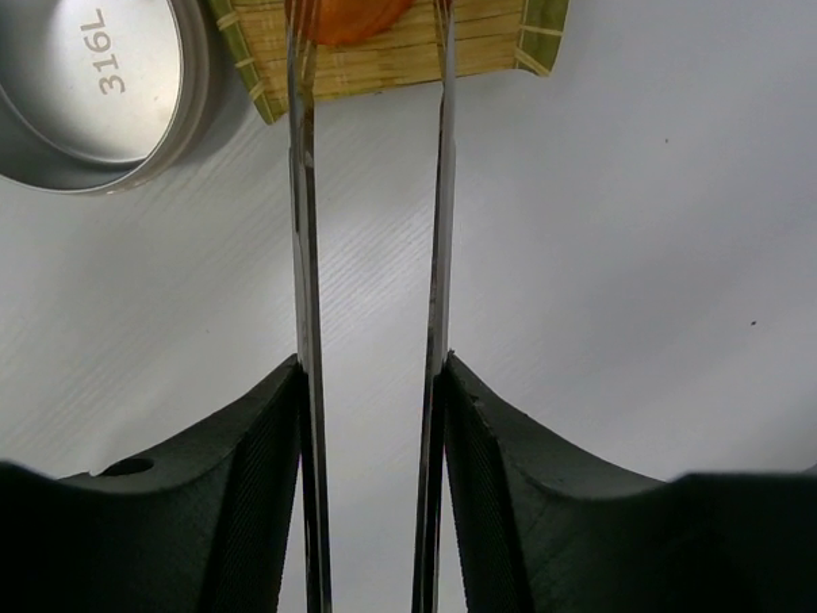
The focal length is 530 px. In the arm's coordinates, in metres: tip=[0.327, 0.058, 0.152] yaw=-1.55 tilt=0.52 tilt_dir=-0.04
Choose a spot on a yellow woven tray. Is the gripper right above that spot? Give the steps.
Yellow woven tray: at (511, 14)
Going straight down, the gripper lands at: (363, 239)
Offset right in the picture ≈ 0.060 m
Offset up in the picture ≈ 0.105 m
Picture right, in the arm's axes = (cos(yaw), sin(yaw)) = (cos(-1.55), sin(-1.55)) = (0.021, -1.000)
Picture up, in the arm's axes = (-sin(yaw), cos(yaw)) = (1.000, 0.021)
Move = offset right × picture right + offset up × picture up = 0.060 × (0.021, -1.000) + 0.105 × (1.000, 0.021) = (0.106, -0.058) m
New position = tip + move = (0.327, 0.058) + (0.106, -0.058) = (0.433, 0.000) m
Length of the move = √(0.106² + (-0.058)²) = 0.121 m
Lined up (within 0.02 m)? 0.121 ≥ 0.02, so no
